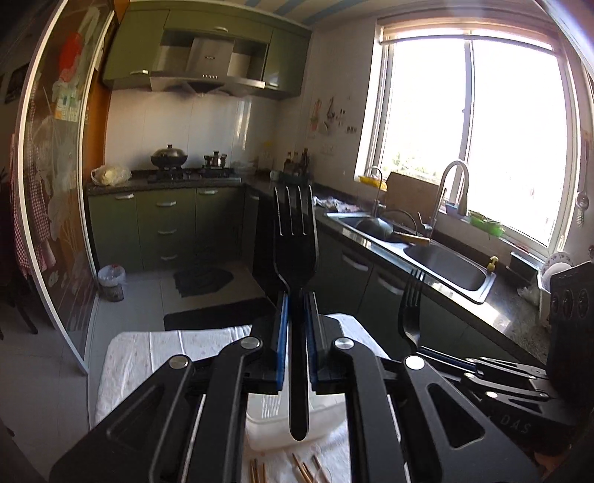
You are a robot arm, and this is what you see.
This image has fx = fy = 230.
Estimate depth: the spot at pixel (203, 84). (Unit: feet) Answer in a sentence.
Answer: Along the camera's viewing axis, the spot at pixel (203, 84) is 4.6 ft out.
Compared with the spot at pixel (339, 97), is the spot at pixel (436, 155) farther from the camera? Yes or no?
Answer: no
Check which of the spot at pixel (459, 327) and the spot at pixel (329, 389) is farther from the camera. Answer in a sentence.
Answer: Of the spot at pixel (459, 327) and the spot at pixel (329, 389), the one sitting further away is the spot at pixel (459, 327).
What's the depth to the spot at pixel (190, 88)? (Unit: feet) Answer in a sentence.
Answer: Looking through the camera, the spot at pixel (190, 88) is about 4.8 ft away.
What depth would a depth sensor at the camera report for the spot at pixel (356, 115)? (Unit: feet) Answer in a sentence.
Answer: Seen from the camera, the spot at pixel (356, 115) lies at a depth of 4.7 ft.
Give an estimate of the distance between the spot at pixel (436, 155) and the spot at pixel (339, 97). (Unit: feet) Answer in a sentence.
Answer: A straight line from the spot at pixel (436, 155) to the spot at pixel (339, 97) would be 2.9 ft long.
